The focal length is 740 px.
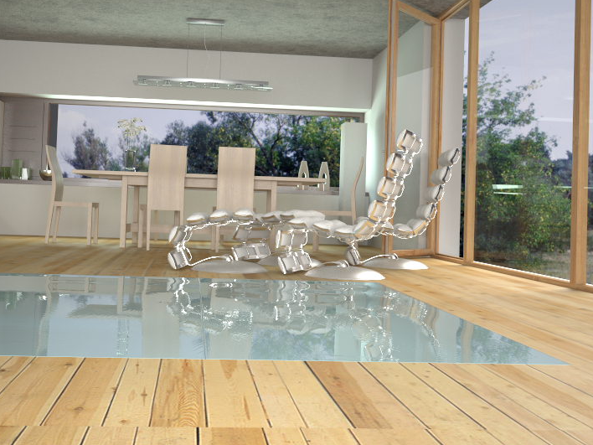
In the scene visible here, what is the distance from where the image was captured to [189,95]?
942 cm

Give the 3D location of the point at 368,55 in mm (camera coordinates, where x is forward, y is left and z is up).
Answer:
(9537, -923, 2152)

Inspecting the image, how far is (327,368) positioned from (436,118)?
577 cm

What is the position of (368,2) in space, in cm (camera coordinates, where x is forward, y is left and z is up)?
(706, -70, 211)

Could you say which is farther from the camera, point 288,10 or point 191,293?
point 288,10

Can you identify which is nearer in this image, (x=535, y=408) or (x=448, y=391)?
(x=535, y=408)

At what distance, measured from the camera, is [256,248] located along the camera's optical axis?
6.13 metres

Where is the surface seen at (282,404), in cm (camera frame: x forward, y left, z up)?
(171, 3, -41)

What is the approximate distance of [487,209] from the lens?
6.23 m

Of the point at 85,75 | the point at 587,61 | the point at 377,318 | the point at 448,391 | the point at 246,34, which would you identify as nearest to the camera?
the point at 448,391

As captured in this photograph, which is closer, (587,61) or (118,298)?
(118,298)

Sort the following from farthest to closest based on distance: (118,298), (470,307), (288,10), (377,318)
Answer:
(288,10) > (470,307) > (118,298) > (377,318)

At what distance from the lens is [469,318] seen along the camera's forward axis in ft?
10.7

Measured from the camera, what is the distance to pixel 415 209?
7.27 meters

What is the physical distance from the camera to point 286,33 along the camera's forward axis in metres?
8.44

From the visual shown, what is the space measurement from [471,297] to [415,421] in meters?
2.56

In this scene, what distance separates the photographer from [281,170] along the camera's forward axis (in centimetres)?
1004

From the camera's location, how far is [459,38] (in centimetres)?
763

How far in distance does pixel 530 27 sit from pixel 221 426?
4.77 m

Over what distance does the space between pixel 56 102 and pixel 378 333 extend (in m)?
7.91

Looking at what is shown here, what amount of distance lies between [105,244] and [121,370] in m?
6.05

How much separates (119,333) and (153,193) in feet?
15.4

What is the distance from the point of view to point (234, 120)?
9.94 m
